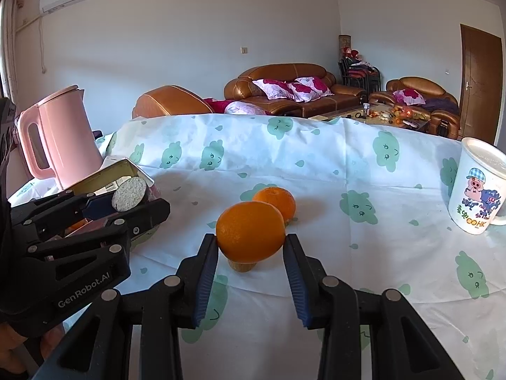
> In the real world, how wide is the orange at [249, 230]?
Maybe 3.6 cm.
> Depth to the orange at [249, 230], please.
It's 10.8 cm away.
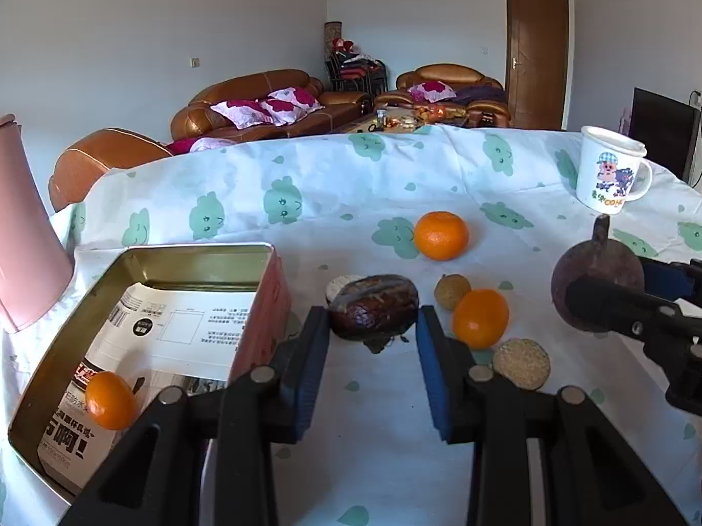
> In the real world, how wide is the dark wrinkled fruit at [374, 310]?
Maybe 3.6 cm.
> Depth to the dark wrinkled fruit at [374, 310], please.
It's 11.2 cm away.
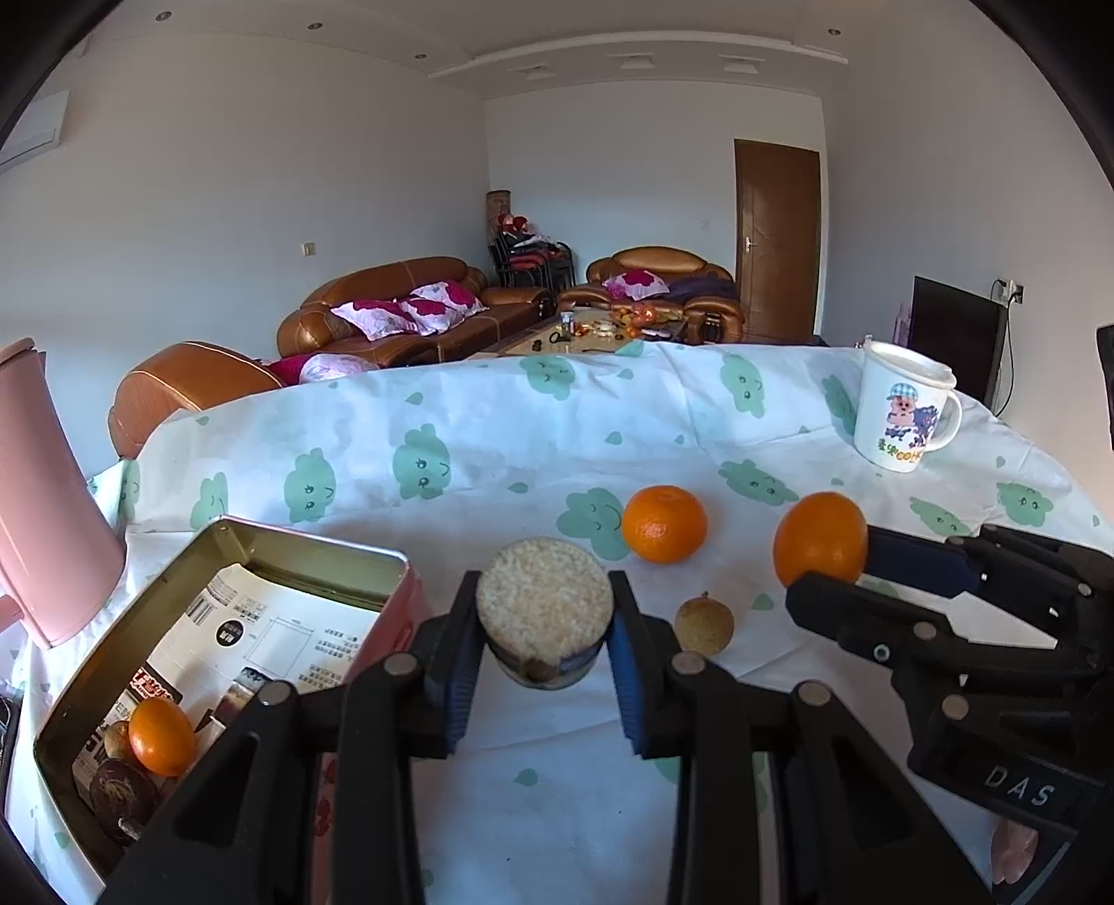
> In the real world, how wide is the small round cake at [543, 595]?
Maybe 3.2 cm.
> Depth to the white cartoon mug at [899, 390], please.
It's 25.1 cm away.
